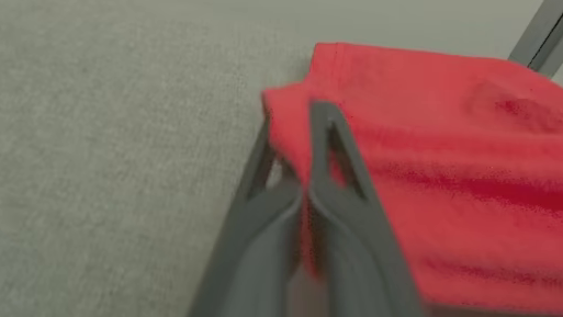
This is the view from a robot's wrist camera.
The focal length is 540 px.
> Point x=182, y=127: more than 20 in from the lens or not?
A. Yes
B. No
B.
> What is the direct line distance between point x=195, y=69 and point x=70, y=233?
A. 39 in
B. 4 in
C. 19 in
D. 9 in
B.
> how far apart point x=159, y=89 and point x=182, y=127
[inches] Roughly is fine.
1 in
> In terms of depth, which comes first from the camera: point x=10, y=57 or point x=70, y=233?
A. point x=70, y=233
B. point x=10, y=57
A.
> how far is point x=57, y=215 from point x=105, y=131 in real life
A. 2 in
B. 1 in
A.
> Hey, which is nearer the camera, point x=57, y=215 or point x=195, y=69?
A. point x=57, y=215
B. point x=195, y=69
A.
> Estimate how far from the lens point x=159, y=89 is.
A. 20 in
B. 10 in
B.
